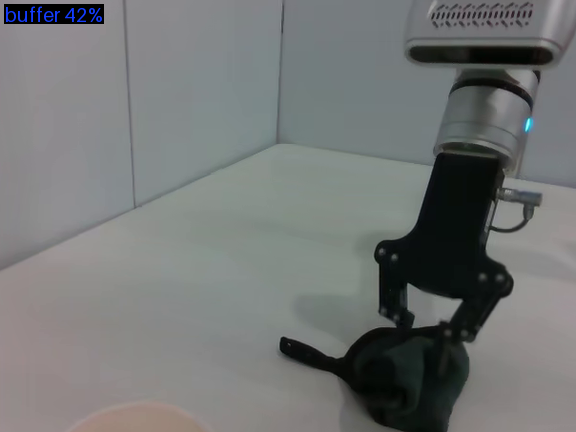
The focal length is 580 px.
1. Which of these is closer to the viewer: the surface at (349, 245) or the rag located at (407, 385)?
The rag located at (407, 385)
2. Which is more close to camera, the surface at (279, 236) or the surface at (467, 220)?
The surface at (467, 220)
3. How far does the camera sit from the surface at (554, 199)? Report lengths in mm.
Approx. 803 millimetres
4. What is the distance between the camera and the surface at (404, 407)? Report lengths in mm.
Approx. 347 millimetres
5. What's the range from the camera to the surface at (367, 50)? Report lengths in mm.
Approx. 897 millimetres
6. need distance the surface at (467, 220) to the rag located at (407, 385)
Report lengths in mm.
Approx. 106 millimetres
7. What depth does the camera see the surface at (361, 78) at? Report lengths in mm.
Approx. 914 millimetres
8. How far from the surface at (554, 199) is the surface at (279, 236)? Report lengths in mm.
Approx. 411 millimetres
